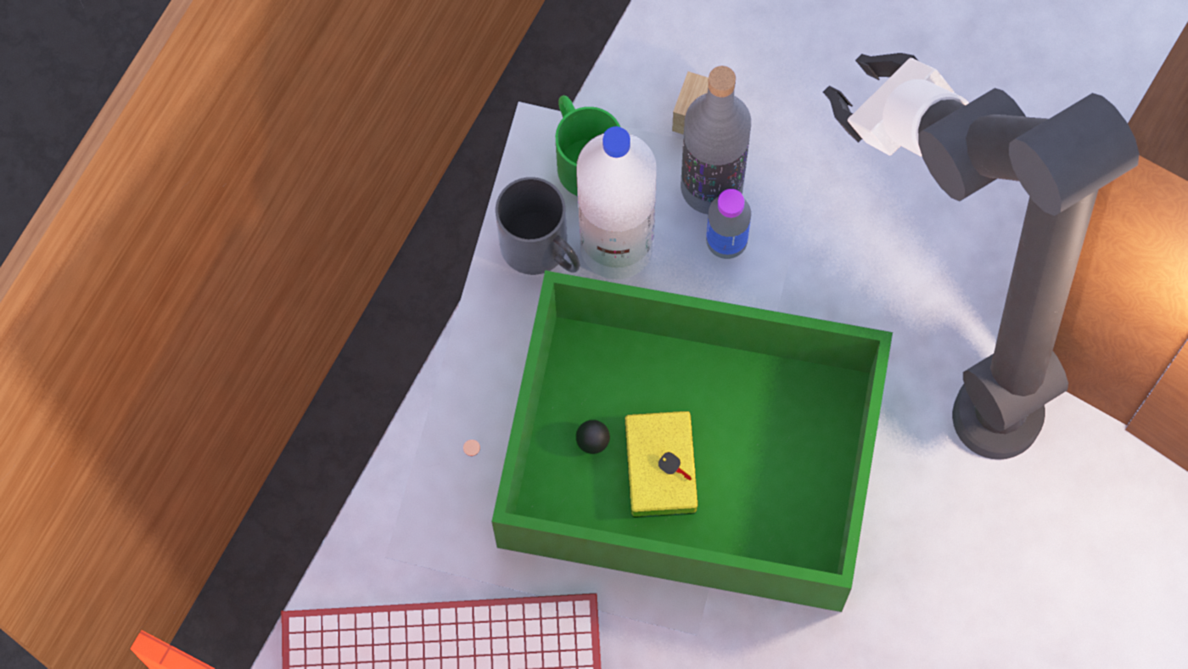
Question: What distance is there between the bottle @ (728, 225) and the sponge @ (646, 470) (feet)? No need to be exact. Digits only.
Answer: 1

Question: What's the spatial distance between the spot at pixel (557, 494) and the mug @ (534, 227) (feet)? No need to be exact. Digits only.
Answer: 1

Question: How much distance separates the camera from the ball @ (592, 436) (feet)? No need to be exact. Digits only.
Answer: 9

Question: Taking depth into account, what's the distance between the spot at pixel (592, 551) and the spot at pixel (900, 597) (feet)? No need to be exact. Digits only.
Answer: 1

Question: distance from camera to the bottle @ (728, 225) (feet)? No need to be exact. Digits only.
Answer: 9

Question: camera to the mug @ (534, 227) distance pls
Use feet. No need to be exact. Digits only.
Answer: 9

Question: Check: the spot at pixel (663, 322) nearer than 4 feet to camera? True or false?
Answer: False.

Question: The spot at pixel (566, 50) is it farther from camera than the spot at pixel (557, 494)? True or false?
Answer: True.

